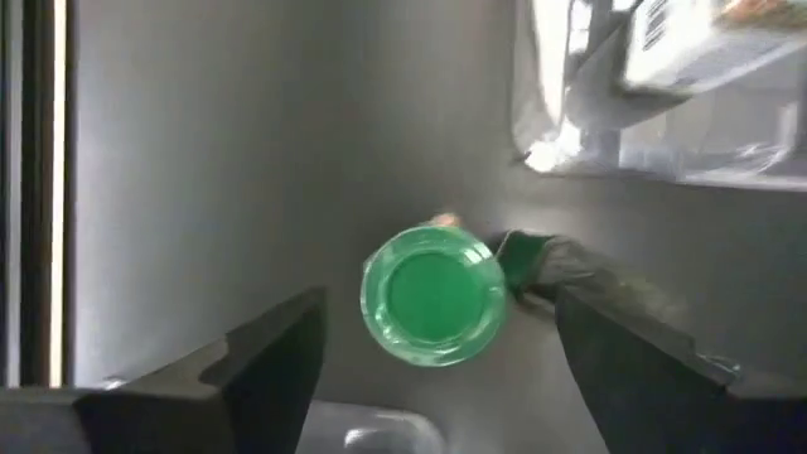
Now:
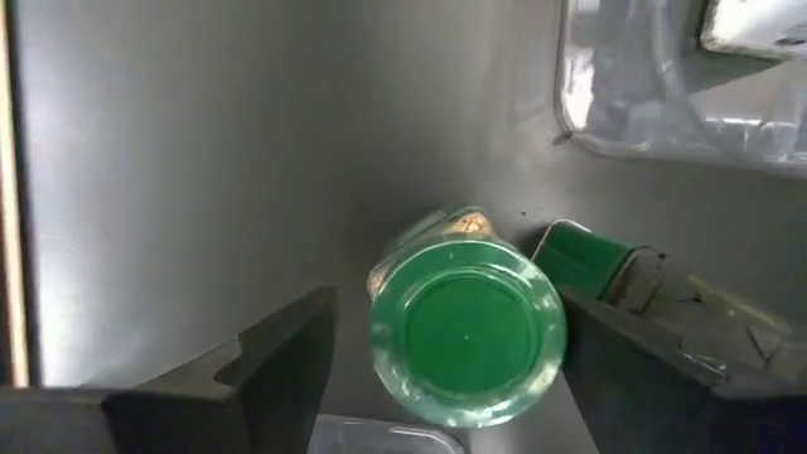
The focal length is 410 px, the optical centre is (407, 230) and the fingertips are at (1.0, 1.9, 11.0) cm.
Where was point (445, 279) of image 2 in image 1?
[415, 254]
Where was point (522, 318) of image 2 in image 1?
[470, 282]
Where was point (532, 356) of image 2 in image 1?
[478, 310]
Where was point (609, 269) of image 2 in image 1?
[534, 255]
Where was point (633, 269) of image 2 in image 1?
[547, 253]
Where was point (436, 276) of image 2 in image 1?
[409, 252]
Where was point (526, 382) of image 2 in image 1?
[472, 331]
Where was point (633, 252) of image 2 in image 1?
[548, 240]
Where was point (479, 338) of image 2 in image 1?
[440, 297]
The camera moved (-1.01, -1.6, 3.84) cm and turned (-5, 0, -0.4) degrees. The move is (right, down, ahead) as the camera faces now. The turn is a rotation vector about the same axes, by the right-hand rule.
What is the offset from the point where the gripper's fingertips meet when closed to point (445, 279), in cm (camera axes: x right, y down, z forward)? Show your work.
Same point in image 1: (415, 254)
Lens distortion: small
Corrected for the turn = (415, 254) rotated by (5, 0, 0.4) degrees = (415, 218)
Shift in y = 218 − 279 = -61 px
Pixels from centre = 218 − 230 = -12 px
Depth = (focal length × move down − pixels from centre × move ahead) ÷ shift = (410 × (-1.6) − (-12) × 3.84) ÷ (-61) = (-656 − (-46.08)) ÷ (-61) = -609.92 ÷ (-61) = 10.0 cm
Right of the camera = (x − centre x) × depth ÷ focal length = (445 − 407) × 10.0 ÷ 410 = 0.9 cm
Down from the camera = (y − centre y) × depth ÷ focal length = (279 − 230) × 10.0 ÷ 410 = 1.2 cm
Offset = (right, down, depth) − fingertips = (0.9, 1.2, 10.0) − (1.0, 1.9, 11.0) = (-0.1, -0.7, -1.0) cm
Would the fingertips close on that exact spot? yes
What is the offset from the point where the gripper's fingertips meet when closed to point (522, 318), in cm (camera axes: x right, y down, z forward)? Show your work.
Same point in image 1: (470, 282)
Lens distortion: small
Corrected for the turn = (470, 282) rotated by (5, 0, 0.4) degrees = (469, 246)
Shift in y = 246 − 318 = -72 px
Pixels from centre = 246 − 230 = 16 px
Depth = (focal length × move down − pixels from centre × move ahead) ÷ shift = (410 × (-1.6) − 16 × 3.84) ÷ (-72) = (-656 − 61.44) ÷ (-72) = -717.44 ÷ (-72) = 10.0 cm
Right of the camera = (x − centre x) × depth ÷ focal length = (522 − 407) × 10.0 ÷ 410 = 2.8 cm
Down from the camera = (y − centre y) × depth ÷ focal length = (318 − 230) × 10.0 ÷ 410 = 2.1 cm
Offset = (right, down, depth) − fingertips = (2.8, 2.1, 10.0) − (1.0, 1.9, 11.0) = (1.8, 0.2, -1.0) cm
Would the fingertips close on that exact spot? yes
